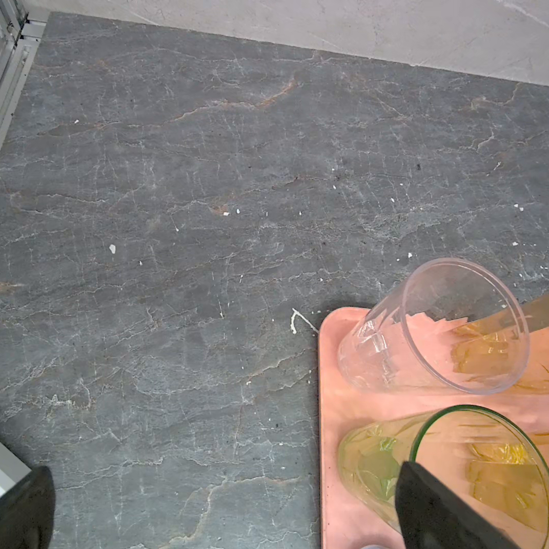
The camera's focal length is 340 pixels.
Question: Depth estimate for the salmon-pink tray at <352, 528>, please.
Answer: ~298 mm

Question: Measure the sideways offset of the salmon-pink tray from the jaws.
Answer: Right by 111 mm

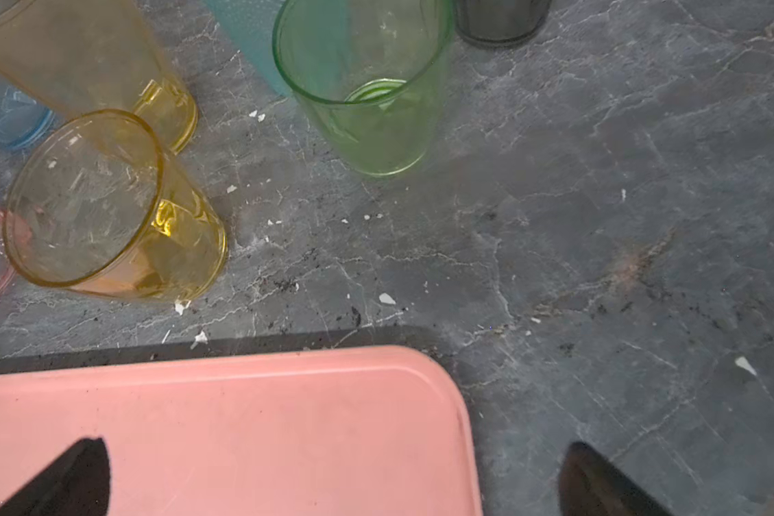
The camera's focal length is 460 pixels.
Question: Depth estimate for the short amber tumbler at <149, 253>, please.
Answer: ~209 mm

Question: Measure the sideways offset of the tray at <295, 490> from the jaws.
Answer: Left by 16 mm

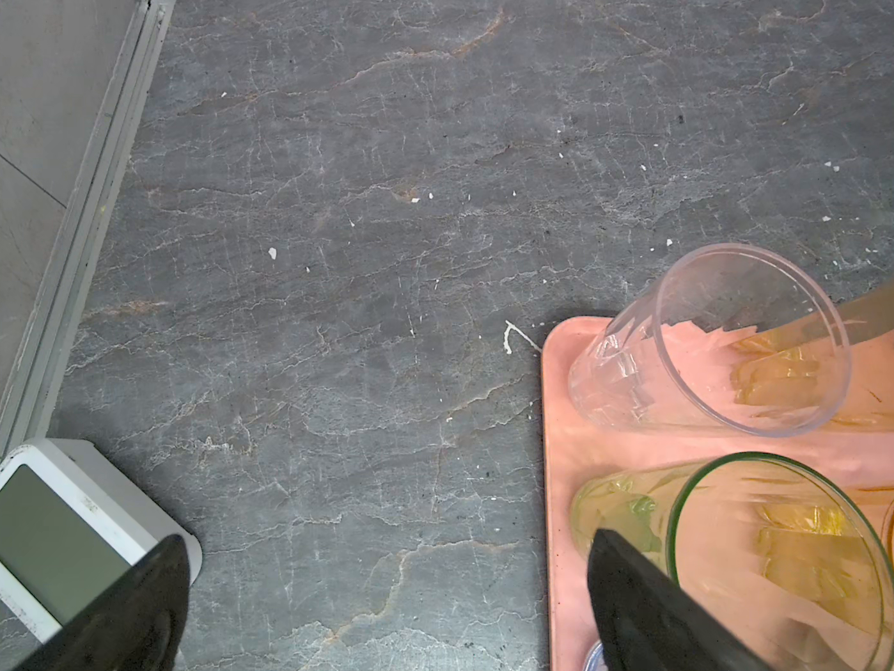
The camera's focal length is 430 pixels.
Question: Depth estimate for the salmon-pink tray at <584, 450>, please.
Answer: ~309 mm

Question: Measure the sideways offset of the salmon-pink tray from the jaws.
Answer: Right by 143 mm

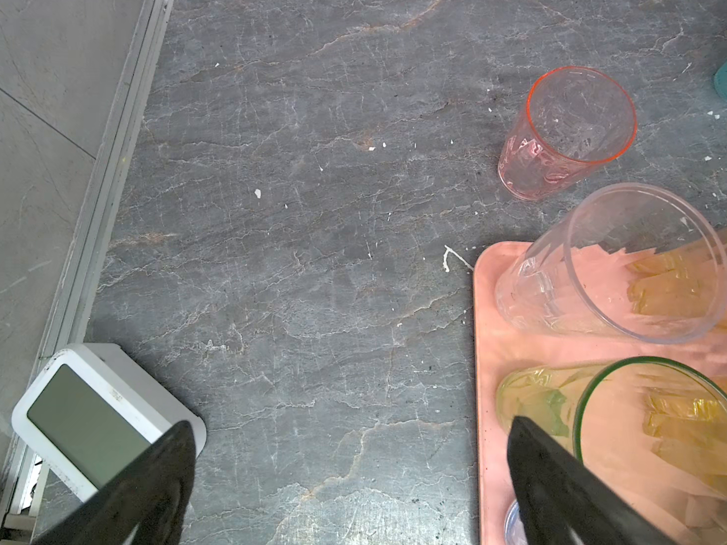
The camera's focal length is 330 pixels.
Question: Depth estimate for the tray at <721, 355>, please.
Answer: ~294 mm

Question: Measure the sideways offset of the tray from the jaws.
Answer: Right by 328 mm

